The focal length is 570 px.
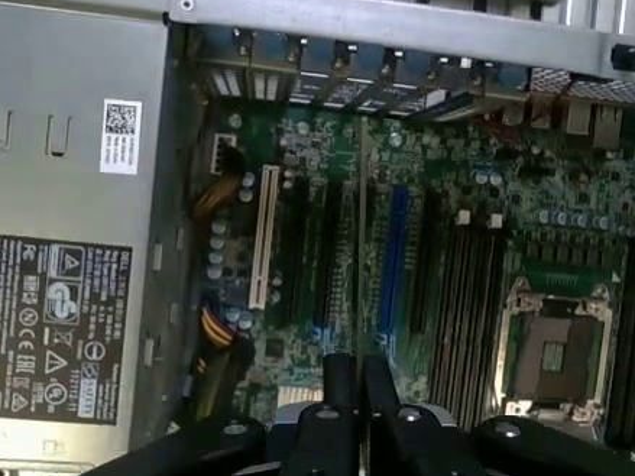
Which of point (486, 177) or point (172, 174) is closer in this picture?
point (172, 174)

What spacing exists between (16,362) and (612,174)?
35.4 centimetres

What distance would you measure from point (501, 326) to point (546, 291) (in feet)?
0.123

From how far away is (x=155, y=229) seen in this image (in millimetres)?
215

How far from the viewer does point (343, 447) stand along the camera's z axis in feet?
0.317

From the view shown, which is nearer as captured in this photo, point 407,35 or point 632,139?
point 407,35

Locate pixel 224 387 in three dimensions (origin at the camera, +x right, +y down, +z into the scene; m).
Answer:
(-0.045, 0.072, 0.281)

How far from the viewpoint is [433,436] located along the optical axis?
0.100m

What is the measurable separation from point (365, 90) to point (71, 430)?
0.191 m

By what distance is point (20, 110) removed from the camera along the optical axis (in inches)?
7.50

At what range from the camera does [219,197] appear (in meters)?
0.280

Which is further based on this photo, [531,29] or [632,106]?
[632,106]

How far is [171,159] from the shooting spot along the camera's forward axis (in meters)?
0.232

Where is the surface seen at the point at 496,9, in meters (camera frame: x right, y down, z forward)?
(0.120, -0.153, 0.372)

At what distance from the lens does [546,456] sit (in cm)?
9.5

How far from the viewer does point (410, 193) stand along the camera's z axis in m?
0.358

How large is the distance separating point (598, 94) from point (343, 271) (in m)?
0.173

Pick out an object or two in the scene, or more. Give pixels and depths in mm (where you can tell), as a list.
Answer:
- motherboard (559, 211): 369 mm
- ram (359, 252)
- CPU socket (559, 346): 379 mm
